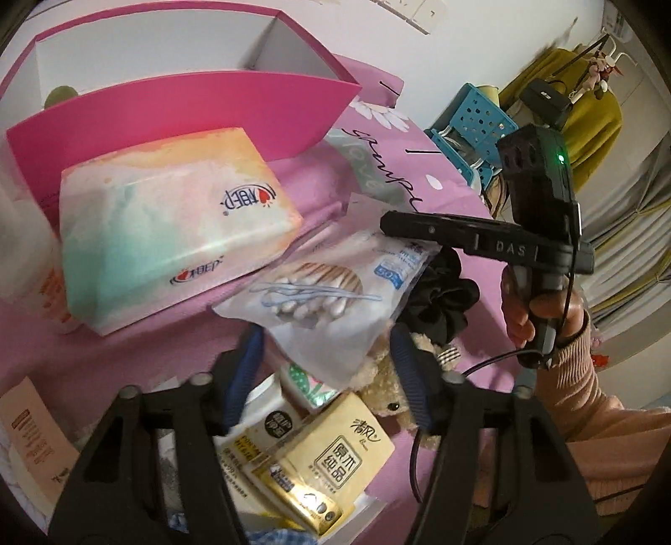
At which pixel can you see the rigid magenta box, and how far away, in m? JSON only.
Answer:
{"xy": [176, 101], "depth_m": 0.099}

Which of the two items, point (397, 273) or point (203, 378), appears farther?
point (397, 273)

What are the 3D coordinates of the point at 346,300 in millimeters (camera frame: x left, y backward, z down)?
(-10, -129, 19)

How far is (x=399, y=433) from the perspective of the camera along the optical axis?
0.152 metres

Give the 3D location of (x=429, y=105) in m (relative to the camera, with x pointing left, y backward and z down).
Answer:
(-0.302, -0.607, -0.460)

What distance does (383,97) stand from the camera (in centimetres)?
45.0

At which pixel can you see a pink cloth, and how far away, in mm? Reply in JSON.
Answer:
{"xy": [139, 356], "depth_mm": 106}

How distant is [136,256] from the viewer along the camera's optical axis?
8.4 centimetres

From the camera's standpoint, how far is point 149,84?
78 mm

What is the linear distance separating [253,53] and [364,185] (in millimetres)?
225

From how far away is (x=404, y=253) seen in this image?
0.537 ft

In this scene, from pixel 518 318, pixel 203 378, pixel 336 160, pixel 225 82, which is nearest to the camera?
pixel 203 378

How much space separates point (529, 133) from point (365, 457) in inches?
9.14

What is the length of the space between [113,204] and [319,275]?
0.371 ft

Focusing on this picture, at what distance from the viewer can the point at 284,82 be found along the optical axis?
13.1 cm

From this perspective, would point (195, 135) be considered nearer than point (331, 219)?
Yes

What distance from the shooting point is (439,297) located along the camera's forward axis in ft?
0.613

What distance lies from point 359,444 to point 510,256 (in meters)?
0.134

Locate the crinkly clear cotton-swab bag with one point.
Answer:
[331, 289]

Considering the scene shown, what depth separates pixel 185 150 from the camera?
0.115 metres
